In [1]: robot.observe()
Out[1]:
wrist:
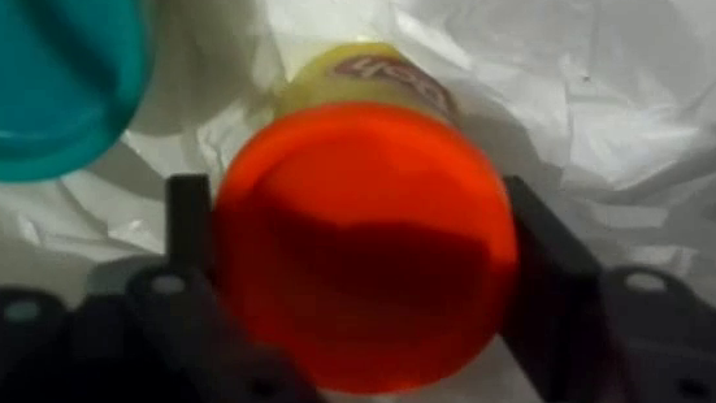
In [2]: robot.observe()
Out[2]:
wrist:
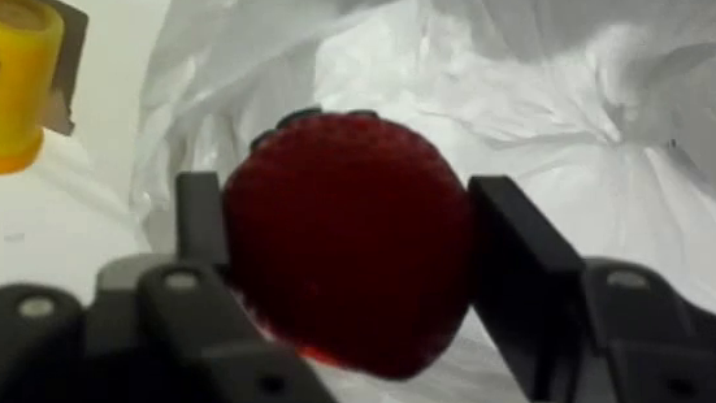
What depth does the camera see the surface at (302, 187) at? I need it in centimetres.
15.7
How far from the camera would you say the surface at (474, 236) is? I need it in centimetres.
16.9
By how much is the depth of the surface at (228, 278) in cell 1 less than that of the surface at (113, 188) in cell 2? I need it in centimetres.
23.8
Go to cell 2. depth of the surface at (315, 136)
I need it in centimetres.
16.2
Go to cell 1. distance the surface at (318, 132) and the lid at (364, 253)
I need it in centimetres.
2.1
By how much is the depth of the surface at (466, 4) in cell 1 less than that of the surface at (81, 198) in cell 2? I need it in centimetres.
21.2
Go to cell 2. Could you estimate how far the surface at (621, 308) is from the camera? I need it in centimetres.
12.9
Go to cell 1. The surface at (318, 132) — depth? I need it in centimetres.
14.6
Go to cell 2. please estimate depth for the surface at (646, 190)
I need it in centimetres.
35.6
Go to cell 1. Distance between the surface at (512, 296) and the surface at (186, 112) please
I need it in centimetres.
8.0
